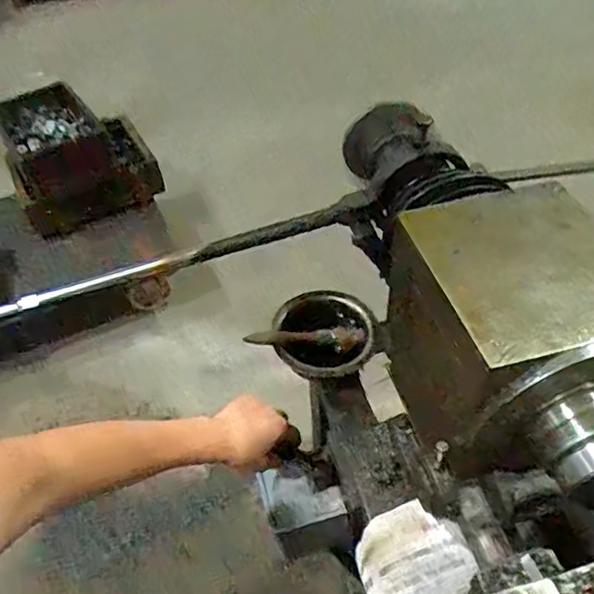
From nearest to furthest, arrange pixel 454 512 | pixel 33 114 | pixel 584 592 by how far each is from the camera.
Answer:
1. pixel 584 592
2. pixel 454 512
3. pixel 33 114

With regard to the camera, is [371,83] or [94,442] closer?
[94,442]

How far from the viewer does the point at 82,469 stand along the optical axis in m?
0.517

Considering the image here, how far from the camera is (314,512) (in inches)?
26.85

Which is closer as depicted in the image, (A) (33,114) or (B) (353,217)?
(B) (353,217)

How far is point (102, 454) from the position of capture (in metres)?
0.522

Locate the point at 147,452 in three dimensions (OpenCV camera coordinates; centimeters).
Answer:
(-14.2, 14.8, 54.7)

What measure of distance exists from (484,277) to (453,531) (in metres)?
0.276

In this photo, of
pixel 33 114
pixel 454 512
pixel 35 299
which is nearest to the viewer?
pixel 454 512

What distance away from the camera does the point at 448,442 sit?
48.5 cm

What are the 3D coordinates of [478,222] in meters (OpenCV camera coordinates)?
(0.153, -0.063, 0.488)

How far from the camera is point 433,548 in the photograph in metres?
0.570

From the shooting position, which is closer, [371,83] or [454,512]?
[454,512]

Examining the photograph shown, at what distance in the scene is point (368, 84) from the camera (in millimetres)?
631

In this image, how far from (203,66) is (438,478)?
387mm

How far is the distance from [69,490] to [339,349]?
14.65 inches

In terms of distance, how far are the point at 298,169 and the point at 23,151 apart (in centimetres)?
117.9

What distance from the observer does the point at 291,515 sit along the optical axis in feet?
2.271

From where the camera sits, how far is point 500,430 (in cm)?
49.1

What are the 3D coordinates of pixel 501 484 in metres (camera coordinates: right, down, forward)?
(0.186, 0.169, 0.521)

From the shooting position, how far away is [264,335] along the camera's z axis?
715mm

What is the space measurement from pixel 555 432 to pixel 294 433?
334mm

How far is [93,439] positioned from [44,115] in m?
1.165
